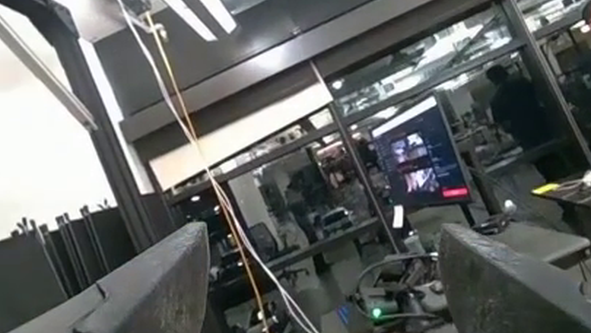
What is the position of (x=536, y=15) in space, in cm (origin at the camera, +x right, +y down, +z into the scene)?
(185.0, -116.2, 362.3)

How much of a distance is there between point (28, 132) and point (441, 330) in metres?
3.26

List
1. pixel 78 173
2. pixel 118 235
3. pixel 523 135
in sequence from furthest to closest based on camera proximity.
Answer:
pixel 523 135 > pixel 78 173 > pixel 118 235

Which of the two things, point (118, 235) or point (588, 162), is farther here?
point (588, 162)

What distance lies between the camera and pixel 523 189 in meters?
3.55

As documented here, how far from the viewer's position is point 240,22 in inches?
140.38

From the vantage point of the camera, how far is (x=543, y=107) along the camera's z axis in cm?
367.0

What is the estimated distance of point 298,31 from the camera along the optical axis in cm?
355.6

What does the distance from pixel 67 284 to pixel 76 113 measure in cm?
214.2

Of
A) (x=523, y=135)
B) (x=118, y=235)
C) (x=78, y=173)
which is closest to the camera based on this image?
(x=118, y=235)

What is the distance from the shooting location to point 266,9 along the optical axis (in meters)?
3.56

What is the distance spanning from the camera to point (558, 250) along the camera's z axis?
1.25 metres

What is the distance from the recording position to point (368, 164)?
143.54 inches

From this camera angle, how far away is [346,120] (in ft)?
12.09

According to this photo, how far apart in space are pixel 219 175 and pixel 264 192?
374mm

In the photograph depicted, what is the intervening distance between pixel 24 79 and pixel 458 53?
10.730ft

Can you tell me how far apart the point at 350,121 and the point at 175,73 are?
1400 mm

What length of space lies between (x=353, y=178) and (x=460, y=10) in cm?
150.4

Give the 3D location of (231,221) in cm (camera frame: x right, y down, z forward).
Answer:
(-48.8, 41.4, 357.5)

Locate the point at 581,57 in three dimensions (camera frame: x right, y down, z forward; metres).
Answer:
(2.162, -0.823, 3.571)

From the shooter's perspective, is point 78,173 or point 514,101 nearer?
point 78,173

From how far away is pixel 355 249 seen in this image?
3.65 meters
